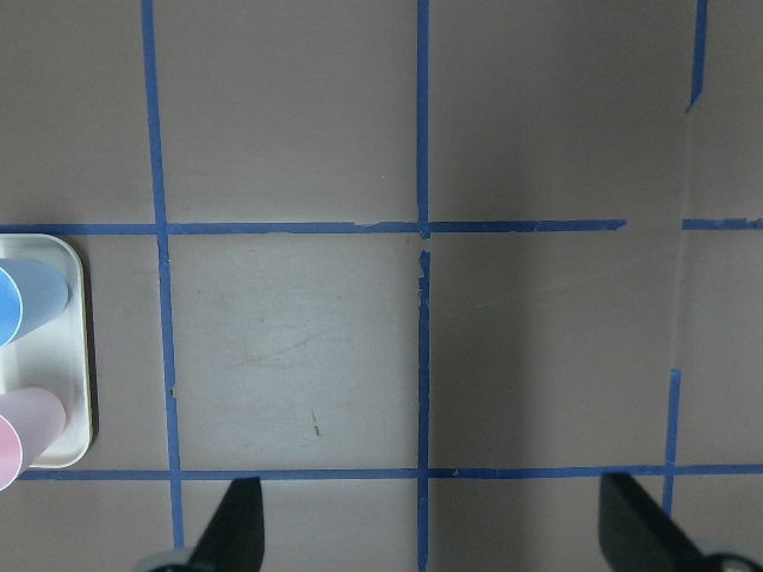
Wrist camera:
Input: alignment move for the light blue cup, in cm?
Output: About 30.0 centimeters left and 2.4 centimeters up.
